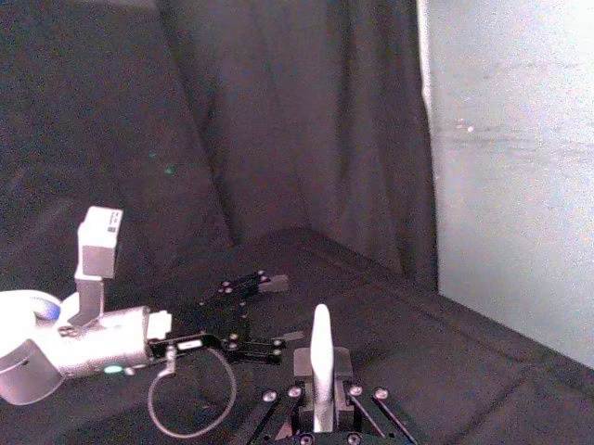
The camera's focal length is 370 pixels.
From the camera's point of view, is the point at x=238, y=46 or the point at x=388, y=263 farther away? The point at x=388, y=263 is more distant.
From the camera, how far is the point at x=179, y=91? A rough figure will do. About 0.71 m.
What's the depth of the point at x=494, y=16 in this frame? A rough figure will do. Close to 0.63 m.
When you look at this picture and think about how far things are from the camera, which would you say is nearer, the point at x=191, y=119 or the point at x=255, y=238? The point at x=191, y=119.
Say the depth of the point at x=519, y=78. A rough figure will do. 0.63 m from the camera.
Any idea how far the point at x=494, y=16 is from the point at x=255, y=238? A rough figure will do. About 0.64 m apart.
